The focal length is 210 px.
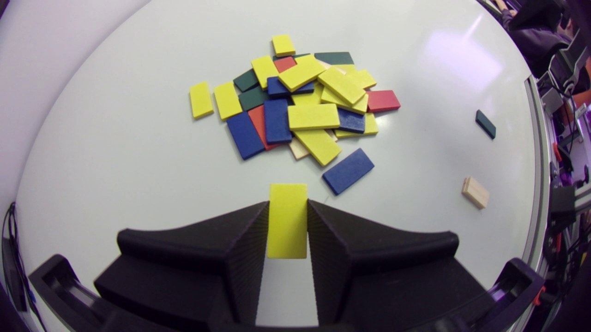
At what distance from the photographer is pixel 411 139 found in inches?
7.14

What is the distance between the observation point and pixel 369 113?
7.31 inches

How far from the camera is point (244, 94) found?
0.197 meters

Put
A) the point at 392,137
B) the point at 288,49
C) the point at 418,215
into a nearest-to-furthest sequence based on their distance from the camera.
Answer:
the point at 418,215 < the point at 392,137 < the point at 288,49

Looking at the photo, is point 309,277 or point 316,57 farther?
point 316,57

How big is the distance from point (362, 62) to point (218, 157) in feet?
0.612

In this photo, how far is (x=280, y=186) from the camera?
0.435ft

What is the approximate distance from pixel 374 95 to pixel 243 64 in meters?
0.146

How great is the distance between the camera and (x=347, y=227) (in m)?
0.071

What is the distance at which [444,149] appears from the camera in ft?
0.577

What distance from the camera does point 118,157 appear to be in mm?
183

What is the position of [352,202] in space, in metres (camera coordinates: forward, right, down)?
(0.162, 0.054, 0.042)

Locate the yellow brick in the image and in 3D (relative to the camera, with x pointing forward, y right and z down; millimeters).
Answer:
(286, 219), at (126, 0, 43)

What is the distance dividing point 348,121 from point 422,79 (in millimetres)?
134

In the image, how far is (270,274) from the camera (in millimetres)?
143

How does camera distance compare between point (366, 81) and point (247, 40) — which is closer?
point (366, 81)

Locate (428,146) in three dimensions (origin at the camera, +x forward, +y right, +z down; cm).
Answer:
(17.8, 14.4, -0.4)

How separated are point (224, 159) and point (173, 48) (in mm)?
197
